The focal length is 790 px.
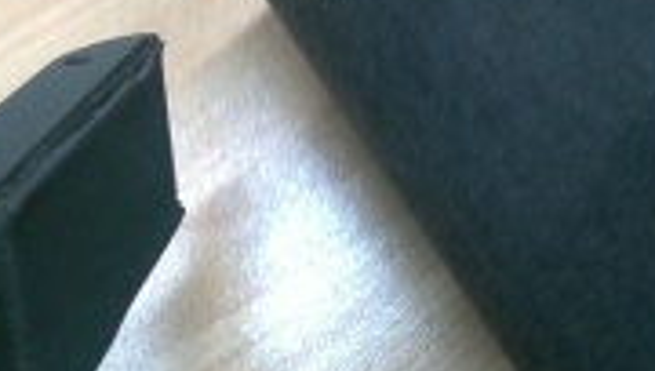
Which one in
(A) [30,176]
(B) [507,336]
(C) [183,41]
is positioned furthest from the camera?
(C) [183,41]

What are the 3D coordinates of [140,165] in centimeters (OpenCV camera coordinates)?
(-2.1, -0.3, 9.6)

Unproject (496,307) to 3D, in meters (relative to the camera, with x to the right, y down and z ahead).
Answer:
(0.023, 0.016, 0.108)

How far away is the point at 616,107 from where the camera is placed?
123mm

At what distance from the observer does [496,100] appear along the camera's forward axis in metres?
0.121

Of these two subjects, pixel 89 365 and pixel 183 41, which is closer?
pixel 89 365

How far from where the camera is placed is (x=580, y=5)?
0.130m

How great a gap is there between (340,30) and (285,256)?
0.125ft

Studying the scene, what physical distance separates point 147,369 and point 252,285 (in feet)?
0.065

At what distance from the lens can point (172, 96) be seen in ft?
0.458

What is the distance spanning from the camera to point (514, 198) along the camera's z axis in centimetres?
11.4

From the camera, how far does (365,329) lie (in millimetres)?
129

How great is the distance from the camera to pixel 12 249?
2.88 inches

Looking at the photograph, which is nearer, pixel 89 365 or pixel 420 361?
pixel 89 365

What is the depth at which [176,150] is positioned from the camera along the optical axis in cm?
13.8

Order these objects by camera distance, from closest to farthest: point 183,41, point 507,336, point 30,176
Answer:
point 30,176 → point 507,336 → point 183,41

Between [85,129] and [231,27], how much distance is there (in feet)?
0.205

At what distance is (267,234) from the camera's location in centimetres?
13.4

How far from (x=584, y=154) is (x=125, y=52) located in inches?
2.69

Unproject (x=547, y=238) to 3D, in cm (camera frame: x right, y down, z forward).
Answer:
(3.2, 0.7, 11.1)

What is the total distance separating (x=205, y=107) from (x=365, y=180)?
0.106 ft

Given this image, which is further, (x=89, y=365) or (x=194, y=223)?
(x=194, y=223)

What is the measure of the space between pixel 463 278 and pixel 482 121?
0.024m
